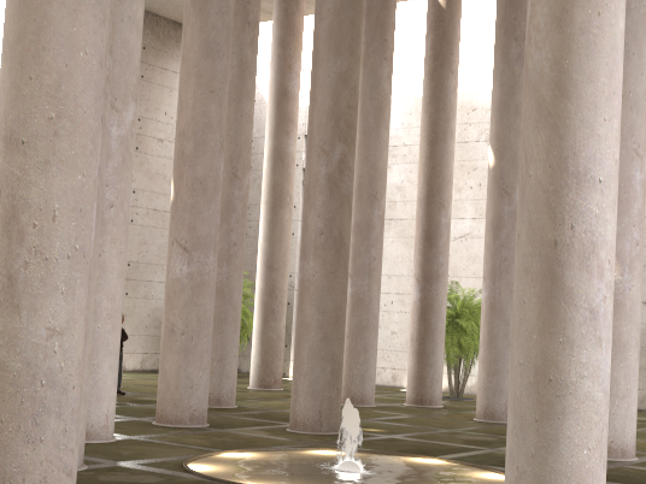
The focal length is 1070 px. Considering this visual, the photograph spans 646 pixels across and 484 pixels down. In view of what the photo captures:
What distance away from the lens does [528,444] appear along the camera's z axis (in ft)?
26.8

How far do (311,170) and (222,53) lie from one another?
236 cm

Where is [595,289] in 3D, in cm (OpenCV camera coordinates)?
(212, 37, 818)

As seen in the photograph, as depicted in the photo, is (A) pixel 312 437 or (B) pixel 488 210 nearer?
(A) pixel 312 437

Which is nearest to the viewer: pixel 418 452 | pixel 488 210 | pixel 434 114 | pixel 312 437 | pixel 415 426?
pixel 418 452

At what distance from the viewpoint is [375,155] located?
22898 millimetres

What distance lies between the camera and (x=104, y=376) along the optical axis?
563 inches

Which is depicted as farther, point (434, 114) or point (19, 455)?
point (434, 114)

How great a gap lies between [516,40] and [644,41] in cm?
544

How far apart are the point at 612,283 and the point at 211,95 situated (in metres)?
9.97

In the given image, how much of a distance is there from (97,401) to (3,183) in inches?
258

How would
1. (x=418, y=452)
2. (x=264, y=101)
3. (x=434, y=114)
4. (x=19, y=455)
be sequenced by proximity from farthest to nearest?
(x=264, y=101) → (x=434, y=114) → (x=418, y=452) → (x=19, y=455)

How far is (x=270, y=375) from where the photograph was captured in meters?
26.2

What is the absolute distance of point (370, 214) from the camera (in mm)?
22798

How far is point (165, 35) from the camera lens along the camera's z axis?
32.2 meters

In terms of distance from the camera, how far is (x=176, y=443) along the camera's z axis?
571 inches

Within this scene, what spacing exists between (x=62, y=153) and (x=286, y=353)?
2436cm

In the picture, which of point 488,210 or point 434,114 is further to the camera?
point 434,114

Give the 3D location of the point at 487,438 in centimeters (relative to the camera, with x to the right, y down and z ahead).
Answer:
(267, 319, 1716)

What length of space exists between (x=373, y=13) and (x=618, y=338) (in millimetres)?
10666

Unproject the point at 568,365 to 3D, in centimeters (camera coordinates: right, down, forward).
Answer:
(188, 95, 811)

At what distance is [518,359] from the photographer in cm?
835

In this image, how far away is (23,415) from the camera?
26.3 feet
